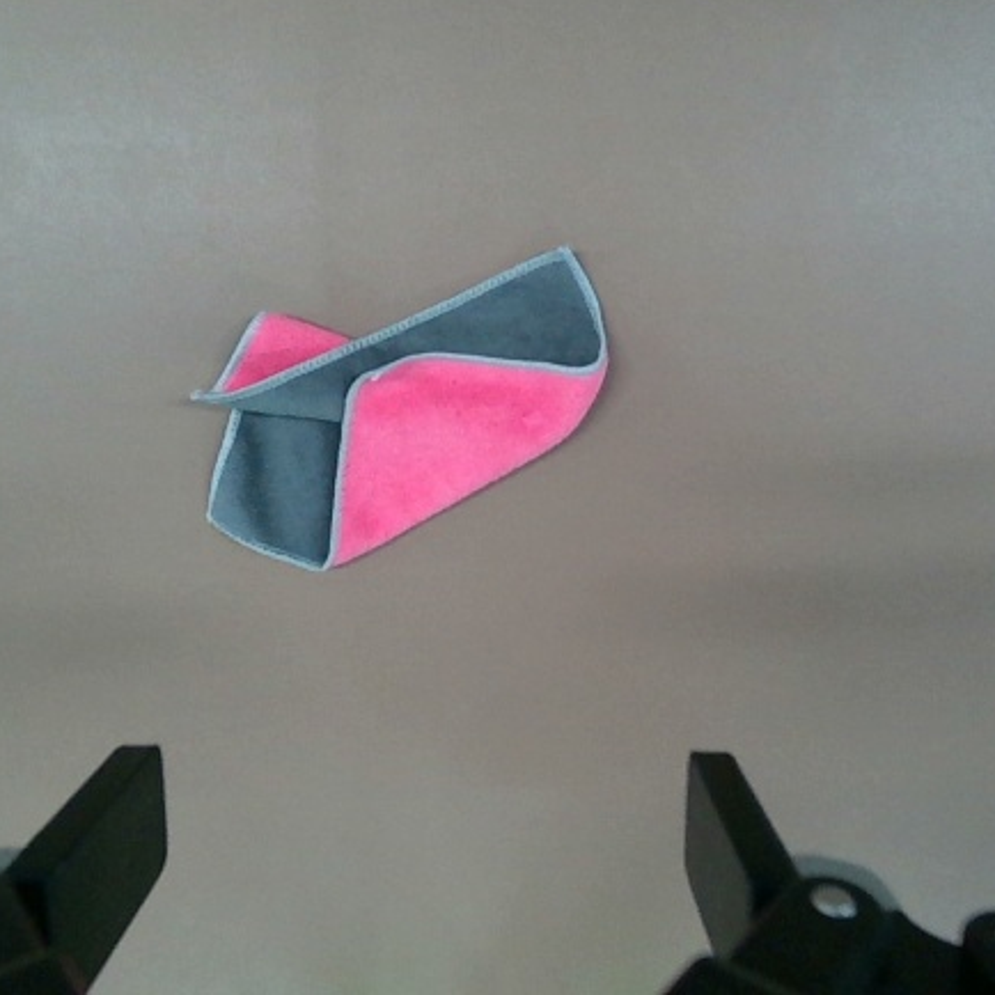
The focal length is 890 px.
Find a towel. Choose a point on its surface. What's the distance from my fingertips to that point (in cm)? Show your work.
Where the fingertips would meet: pixel (435, 771), depth ≈ 16.4 cm
Towel: pixel (354, 439), depth ≈ 52.5 cm
Forward = object depth - fingertip depth = 52.5 - 16.4 = 36.1 cm
Right of the fingertips ≈ -7.2 cm
Down from the fingertips ≈ -6.5 cm
Distance = sqrt(forward^2 + right^2 + down^2) = sqrt(36.1^2 + (-7.2)^2 + (-6.5)^2) = 37.4 cm
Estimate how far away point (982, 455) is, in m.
0.54
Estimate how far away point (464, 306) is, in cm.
52.6
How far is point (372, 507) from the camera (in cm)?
54.3
